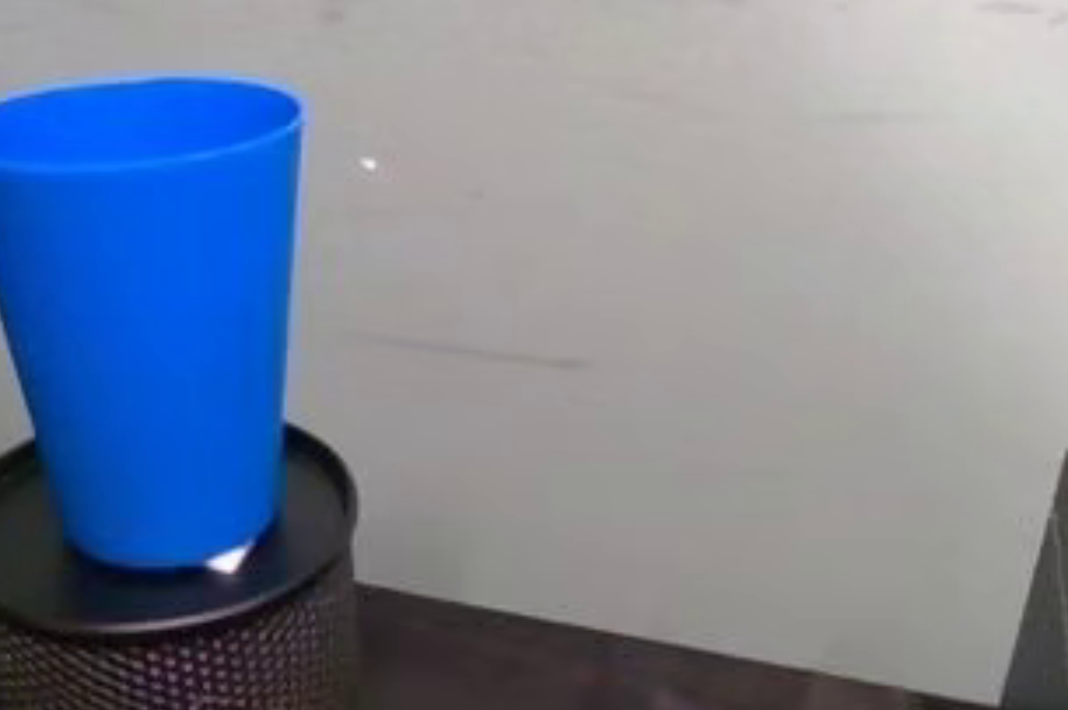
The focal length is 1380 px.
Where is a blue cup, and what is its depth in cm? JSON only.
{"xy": [145, 316], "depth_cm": 23.4}
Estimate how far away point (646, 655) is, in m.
0.392
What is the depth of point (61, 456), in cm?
25.9
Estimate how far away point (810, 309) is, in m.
0.605
